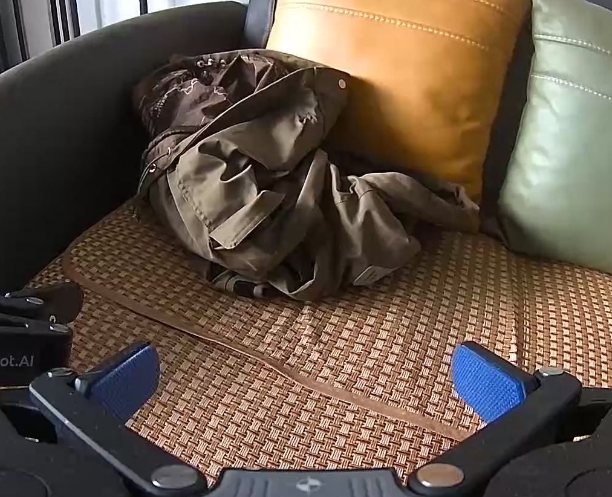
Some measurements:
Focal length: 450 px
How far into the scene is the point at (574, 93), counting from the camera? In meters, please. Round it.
0.53 m, roughly.
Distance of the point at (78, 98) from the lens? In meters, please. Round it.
Roughly 0.58 m from the viewpoint.
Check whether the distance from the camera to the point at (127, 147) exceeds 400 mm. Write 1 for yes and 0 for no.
1
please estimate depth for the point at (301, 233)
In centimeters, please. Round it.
Depth: 50 cm.
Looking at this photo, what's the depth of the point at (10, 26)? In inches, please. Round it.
That's 45 in.
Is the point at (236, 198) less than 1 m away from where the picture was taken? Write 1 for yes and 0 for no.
1
